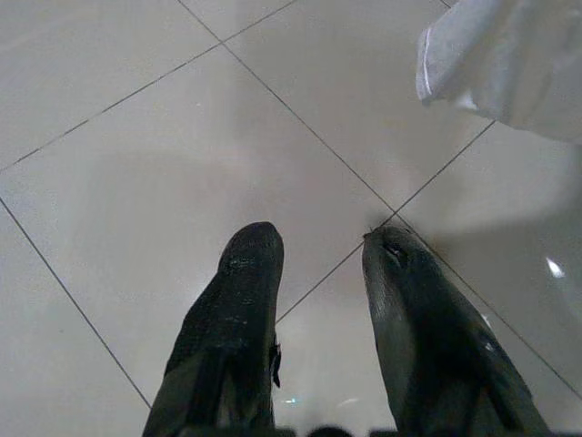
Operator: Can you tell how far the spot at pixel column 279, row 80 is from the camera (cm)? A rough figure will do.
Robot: approx. 83cm
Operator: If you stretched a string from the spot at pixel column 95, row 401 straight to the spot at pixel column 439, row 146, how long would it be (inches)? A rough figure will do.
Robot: approx. 32in
